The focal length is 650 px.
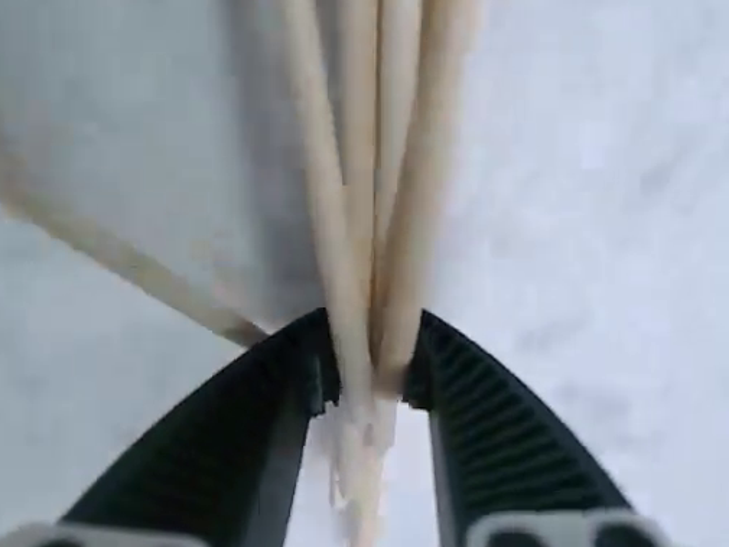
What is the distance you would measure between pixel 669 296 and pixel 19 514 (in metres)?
0.16

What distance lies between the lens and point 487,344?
0.14 meters

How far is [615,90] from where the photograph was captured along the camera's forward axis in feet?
0.37

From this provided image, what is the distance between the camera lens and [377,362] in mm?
134

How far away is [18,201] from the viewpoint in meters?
0.13

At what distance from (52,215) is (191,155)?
0.03 meters

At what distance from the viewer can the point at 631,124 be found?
11.6 centimetres

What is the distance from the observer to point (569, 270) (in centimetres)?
12.8

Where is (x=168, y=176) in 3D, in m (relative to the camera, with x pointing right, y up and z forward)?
(-0.038, 0.019, 0.127)

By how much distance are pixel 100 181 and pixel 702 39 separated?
0.11m

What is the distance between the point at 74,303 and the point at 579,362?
107 millimetres

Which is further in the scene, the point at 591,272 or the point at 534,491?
the point at 591,272

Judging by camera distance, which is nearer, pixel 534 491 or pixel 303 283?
pixel 534 491

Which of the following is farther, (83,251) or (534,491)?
(83,251)

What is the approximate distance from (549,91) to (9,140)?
0.330 feet

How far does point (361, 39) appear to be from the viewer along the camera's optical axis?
11.1 cm

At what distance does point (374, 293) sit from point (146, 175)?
0.05 metres

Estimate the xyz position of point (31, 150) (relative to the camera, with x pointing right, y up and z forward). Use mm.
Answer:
(-63, 23, 126)

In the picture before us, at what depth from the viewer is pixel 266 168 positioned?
0.411 ft

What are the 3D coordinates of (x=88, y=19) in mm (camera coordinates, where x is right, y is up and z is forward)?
(-48, 45, 116)

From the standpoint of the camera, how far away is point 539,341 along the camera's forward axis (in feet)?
0.44
